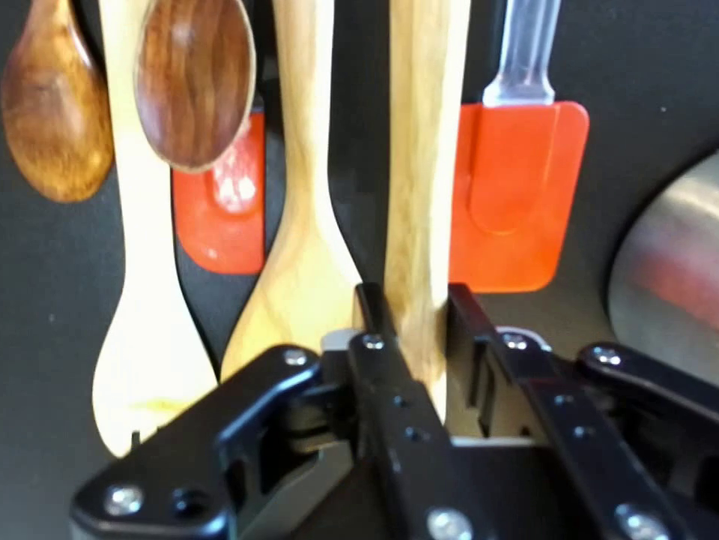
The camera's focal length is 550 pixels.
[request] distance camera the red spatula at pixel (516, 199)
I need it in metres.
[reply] The red spatula at pixel (516, 199) is at a depth of 0.238 m.
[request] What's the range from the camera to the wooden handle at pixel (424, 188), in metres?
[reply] Looking through the camera, the wooden handle at pixel (424, 188) is about 0.152 m away.
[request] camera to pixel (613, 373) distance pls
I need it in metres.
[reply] Along the camera's viewing axis, pixel (613, 373) is 0.120 m out.
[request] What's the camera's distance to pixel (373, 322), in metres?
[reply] The distance between the lens and pixel (373, 322) is 0.142 m.
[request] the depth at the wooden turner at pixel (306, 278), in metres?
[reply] Seen from the camera, the wooden turner at pixel (306, 278) lies at a depth of 0.230 m.
